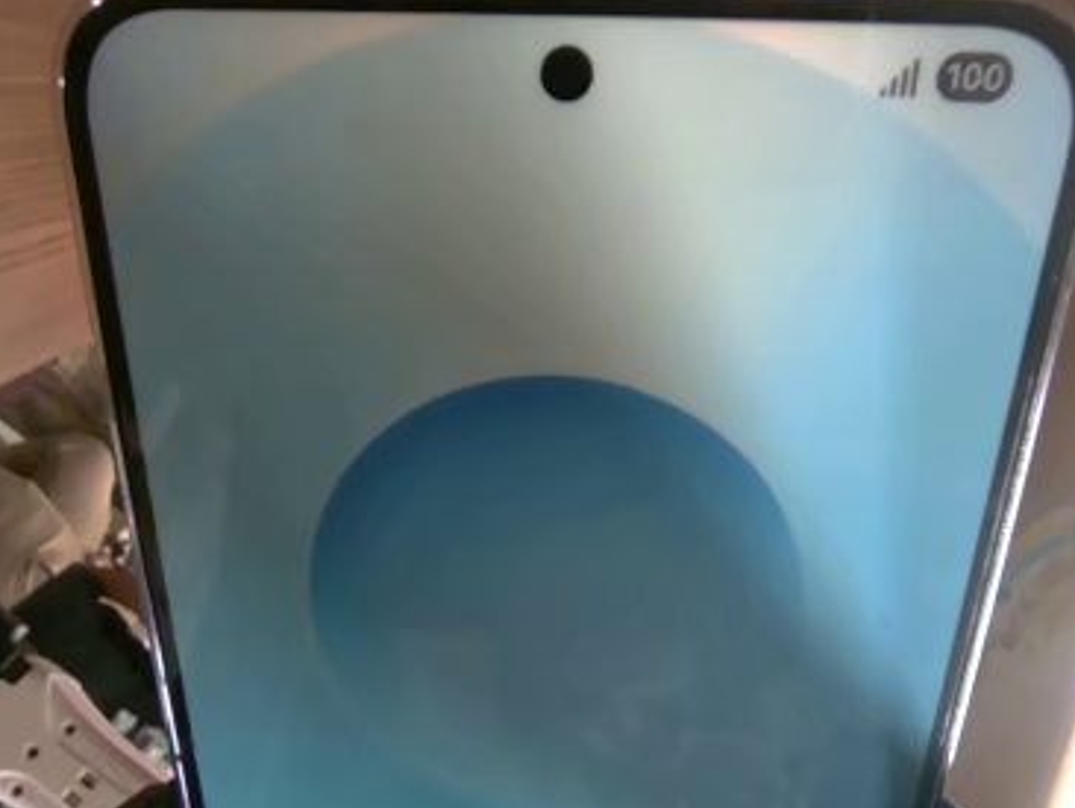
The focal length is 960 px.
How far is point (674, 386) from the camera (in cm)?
7.4
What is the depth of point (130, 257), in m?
0.071
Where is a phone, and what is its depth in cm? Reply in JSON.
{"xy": [577, 260], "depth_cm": 7.1}
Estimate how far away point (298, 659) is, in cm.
8.5
